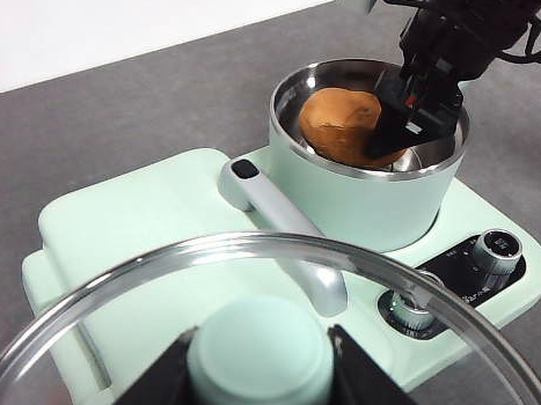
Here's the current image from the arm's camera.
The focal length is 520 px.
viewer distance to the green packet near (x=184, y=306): green packet not found
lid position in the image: (x=264, y=370)
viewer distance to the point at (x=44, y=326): 161 millimeters
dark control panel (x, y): (x=461, y=278)
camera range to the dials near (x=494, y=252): 411 millimeters
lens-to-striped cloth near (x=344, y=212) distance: not in frame
